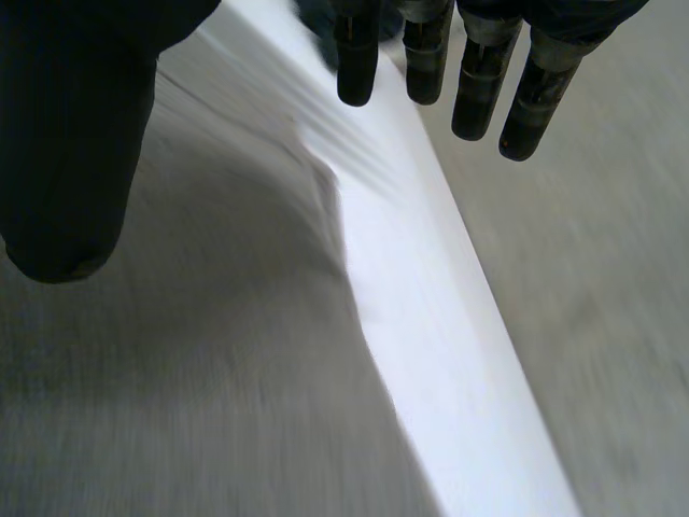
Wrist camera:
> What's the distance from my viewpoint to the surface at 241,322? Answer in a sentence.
From where the picture was taken, the surface at 241,322 is about 19.7 cm away.
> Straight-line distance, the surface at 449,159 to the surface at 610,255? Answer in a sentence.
The estimated distance from the surface at 610,255 to the surface at 449,159 is 30.7 cm.
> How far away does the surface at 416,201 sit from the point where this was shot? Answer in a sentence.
Judging by eye, the surface at 416,201 is 52.0 cm from the camera.
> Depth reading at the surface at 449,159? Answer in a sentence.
The surface at 449,159 lies at roughly 75.6 cm from the camera.
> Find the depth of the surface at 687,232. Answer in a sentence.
The distance from the camera to the surface at 687,232 is 52.1 cm.
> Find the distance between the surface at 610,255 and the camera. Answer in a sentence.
The depth of the surface at 610,255 is 56.5 cm.
